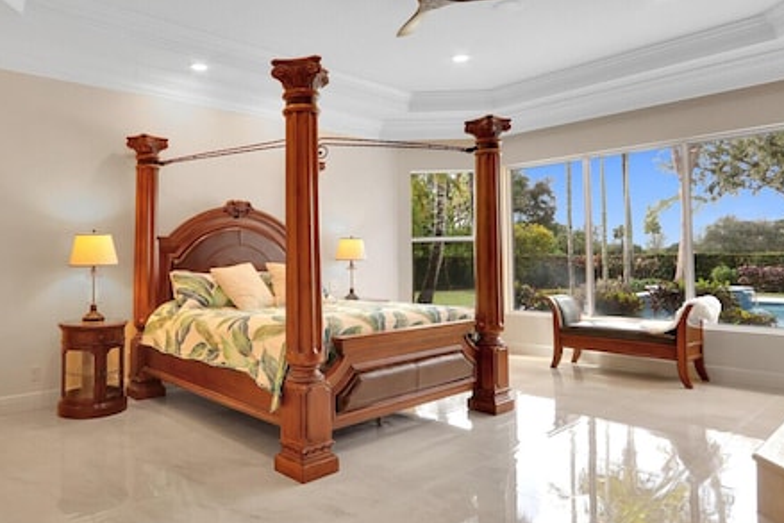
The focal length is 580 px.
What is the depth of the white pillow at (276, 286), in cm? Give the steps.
Endpoints: (275, 262), (278, 305)
Actual size ≈ 40.1 cm
Size in the image = √((278 - 275)² + (305 - 262)²) = 43 px
Depth = focal length · actual size / size in the image = 580 · 40.1 / 43 = 540.9 cm
